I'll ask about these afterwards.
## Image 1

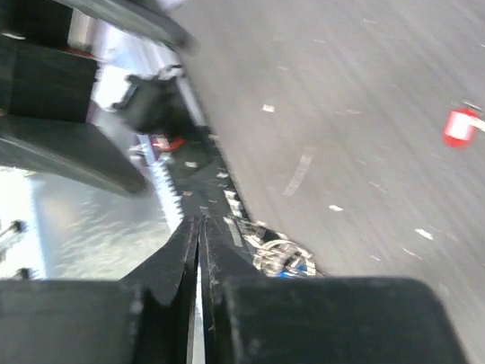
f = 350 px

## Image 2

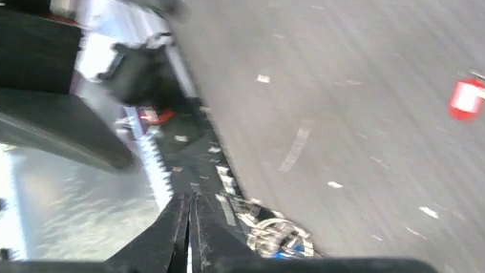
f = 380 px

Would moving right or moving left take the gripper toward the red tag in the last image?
right

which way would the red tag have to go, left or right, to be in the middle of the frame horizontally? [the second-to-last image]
left

